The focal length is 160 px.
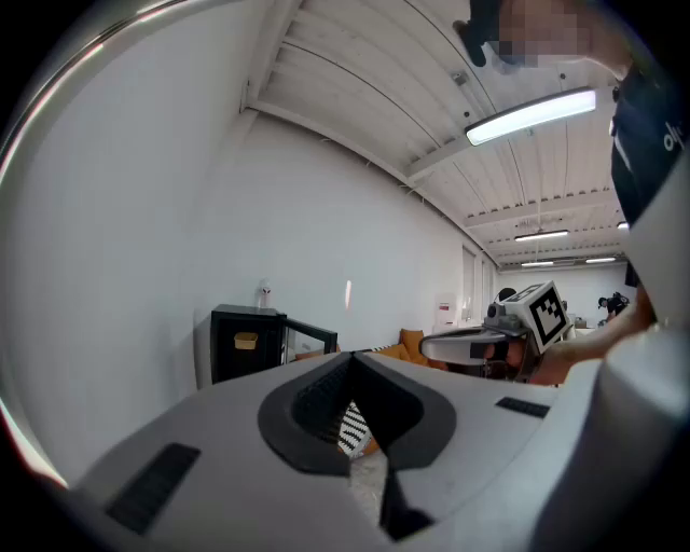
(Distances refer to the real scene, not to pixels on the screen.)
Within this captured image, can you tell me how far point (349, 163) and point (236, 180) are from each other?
119.7 centimetres

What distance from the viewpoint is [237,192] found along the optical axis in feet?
3.378

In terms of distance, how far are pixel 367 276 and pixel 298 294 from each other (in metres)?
0.711

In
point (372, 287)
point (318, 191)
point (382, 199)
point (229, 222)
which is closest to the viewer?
point (229, 222)

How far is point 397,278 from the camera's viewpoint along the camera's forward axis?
186.1 centimetres

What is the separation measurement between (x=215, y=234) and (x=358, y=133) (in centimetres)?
171.6

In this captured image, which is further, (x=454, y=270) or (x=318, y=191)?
(x=454, y=270)

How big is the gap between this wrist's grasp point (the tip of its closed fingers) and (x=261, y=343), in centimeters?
108.6

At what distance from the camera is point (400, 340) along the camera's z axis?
70.75 inches

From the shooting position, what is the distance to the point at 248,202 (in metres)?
1.076

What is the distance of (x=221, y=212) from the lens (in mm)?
967

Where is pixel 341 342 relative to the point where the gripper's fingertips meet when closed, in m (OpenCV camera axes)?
(-0.063, 0.566, 1.301)

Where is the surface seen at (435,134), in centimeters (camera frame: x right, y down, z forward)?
(95.0, -152.2, 130.6)

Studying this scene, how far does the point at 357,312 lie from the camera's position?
152.7 cm

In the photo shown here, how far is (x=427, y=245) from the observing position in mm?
2289

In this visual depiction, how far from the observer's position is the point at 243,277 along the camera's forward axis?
1.038m

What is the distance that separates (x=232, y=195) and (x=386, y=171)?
1852 millimetres

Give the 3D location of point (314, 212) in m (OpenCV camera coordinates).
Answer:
(-0.291, -0.542, 1.364)

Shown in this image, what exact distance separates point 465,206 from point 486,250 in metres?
2.318

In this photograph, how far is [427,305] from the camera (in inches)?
85.59

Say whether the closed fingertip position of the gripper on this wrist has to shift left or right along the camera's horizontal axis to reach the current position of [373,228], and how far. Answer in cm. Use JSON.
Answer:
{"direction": "right", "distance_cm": 27.9}

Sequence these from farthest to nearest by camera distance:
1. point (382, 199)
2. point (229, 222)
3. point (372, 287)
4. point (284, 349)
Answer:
point (382, 199) > point (372, 287) > point (229, 222) > point (284, 349)

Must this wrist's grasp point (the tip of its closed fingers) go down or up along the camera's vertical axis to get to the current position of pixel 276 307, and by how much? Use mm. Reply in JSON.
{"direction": "down", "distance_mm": 198}

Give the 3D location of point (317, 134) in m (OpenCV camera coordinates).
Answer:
(-0.324, -1.527, 1.429)

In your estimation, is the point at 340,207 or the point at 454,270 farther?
the point at 454,270

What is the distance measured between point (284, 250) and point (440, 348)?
1.231 metres

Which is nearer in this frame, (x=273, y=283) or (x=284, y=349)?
(x=284, y=349)
